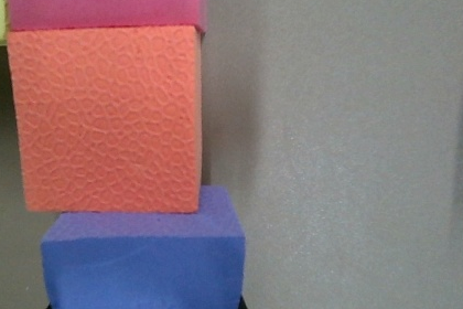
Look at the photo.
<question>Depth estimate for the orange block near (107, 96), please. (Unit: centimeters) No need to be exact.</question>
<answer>13 centimeters</answer>
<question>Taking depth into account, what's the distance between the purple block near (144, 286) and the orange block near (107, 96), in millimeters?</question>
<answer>58 millimeters</answer>
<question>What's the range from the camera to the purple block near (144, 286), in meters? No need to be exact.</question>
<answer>0.13 meters</answer>
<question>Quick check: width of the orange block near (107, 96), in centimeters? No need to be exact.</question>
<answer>6 centimeters</answer>
